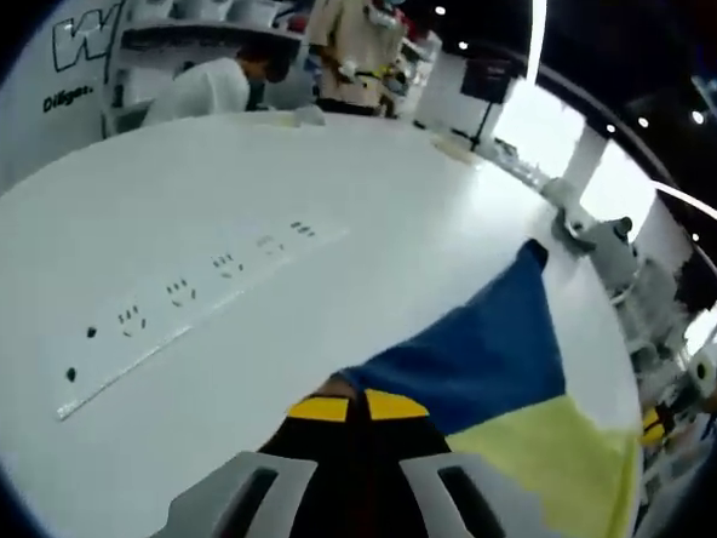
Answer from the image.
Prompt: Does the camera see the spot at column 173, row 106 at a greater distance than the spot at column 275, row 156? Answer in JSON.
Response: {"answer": true}

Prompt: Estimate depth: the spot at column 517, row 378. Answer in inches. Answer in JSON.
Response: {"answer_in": 6.5}

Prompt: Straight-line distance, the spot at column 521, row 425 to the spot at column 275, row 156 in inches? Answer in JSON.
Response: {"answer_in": 18.4}

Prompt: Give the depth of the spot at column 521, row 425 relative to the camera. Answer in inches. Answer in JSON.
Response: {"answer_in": 5.2}

